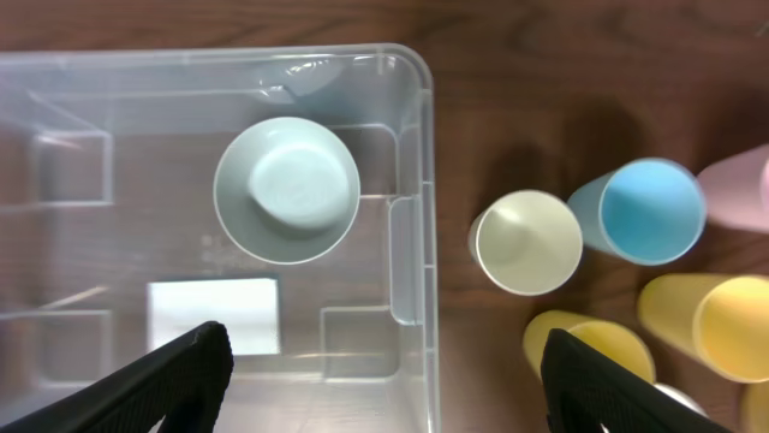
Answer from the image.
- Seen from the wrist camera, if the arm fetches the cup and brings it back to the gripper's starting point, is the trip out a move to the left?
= no
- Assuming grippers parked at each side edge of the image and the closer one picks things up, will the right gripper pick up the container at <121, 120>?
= no
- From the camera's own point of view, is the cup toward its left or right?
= right
